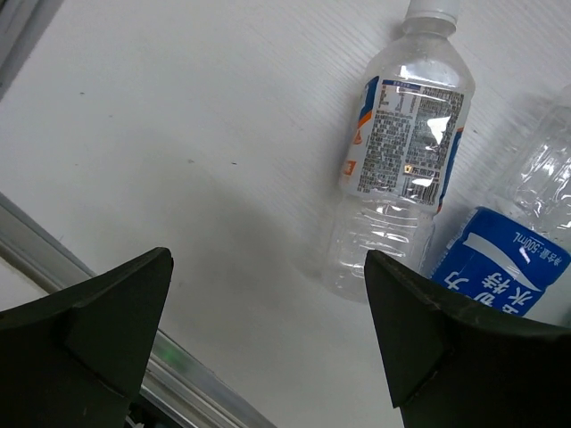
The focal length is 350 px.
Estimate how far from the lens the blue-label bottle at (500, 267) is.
About 21.3 centimetres.

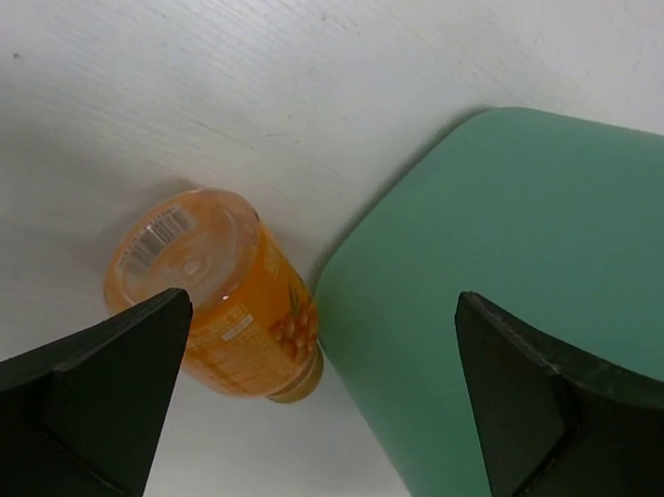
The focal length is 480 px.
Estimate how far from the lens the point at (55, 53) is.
About 16.8 centimetres.

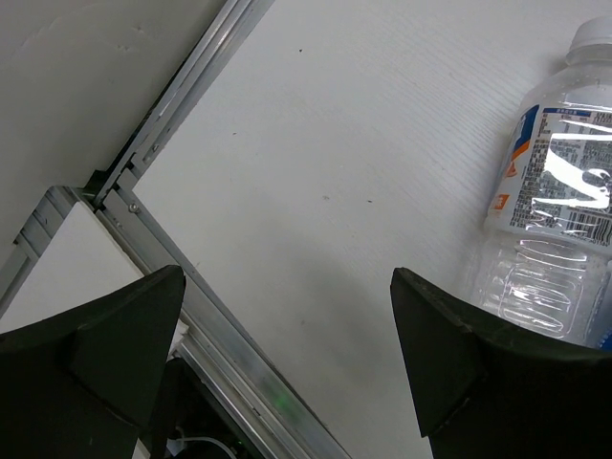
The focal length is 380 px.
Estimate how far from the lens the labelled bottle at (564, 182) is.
About 19.5 centimetres.

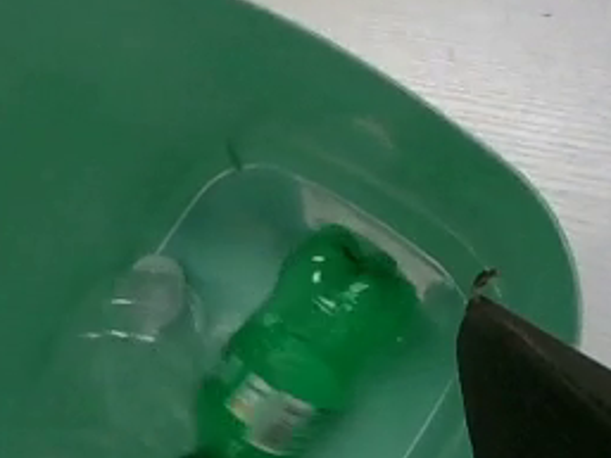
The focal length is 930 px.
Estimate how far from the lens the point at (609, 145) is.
About 47.5 centimetres.

